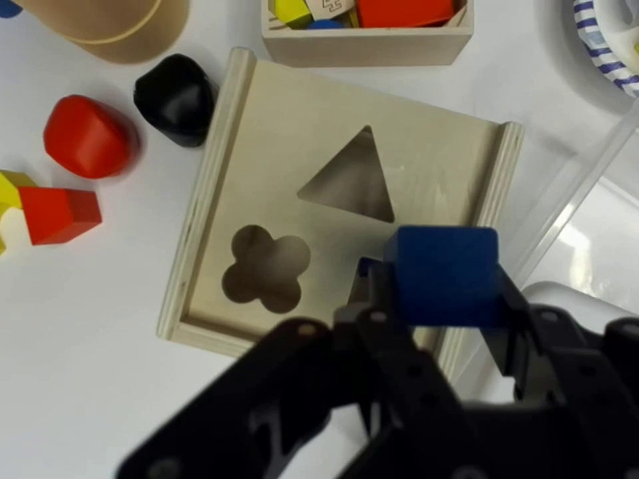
Depth of the point at x=130, y=231 from the viewer (cm)? Answer: About 37.1 centimetres.
delta depth the point at x=85, y=288 vs the point at x=190, y=307 (cm)? Answer: About 13.8 centimetres.
Could you check if the point at x=47, y=86 is closer to the camera than 60 centimetres? Yes or no? Answer: Yes.
